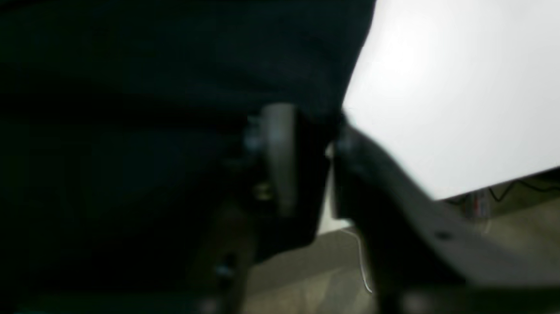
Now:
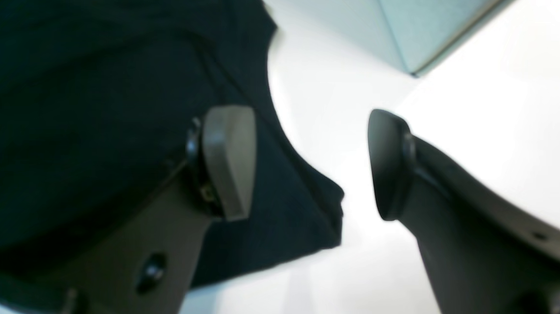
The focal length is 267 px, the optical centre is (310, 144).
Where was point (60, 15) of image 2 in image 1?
out of view
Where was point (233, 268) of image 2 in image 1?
out of view
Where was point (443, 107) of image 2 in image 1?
out of view
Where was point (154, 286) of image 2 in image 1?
on the gripper
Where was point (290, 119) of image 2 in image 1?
out of view
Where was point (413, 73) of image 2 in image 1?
out of view
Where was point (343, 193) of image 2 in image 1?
out of view
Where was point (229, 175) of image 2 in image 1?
on the gripper
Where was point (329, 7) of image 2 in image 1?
out of view
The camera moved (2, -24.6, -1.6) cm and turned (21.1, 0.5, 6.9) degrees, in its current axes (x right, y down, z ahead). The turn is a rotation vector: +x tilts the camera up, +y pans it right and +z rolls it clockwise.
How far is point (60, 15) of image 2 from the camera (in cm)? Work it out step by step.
Match in image 1: out of view, so can't triangulate
Depth by eye ≈ 19.7 cm
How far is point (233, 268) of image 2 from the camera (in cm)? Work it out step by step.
Match in image 1: out of view, so can't triangulate
Depth by eye ≈ 17.5 cm
